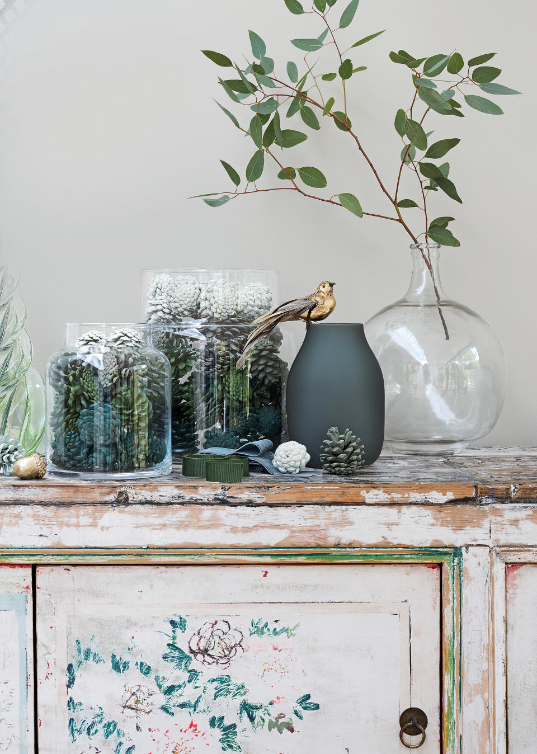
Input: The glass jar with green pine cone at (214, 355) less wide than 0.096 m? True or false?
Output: False.
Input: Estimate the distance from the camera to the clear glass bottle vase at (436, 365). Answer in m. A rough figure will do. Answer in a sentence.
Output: The camera is 1.3 m from the clear glass bottle vase at (436, 365).
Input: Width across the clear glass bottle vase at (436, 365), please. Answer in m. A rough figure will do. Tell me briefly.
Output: I'd say 0.2 m.
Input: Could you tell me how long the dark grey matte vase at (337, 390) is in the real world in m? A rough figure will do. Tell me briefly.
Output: Probably 0.2 m.
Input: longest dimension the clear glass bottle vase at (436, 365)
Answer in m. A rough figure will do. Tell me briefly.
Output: Probably 0.3 m.
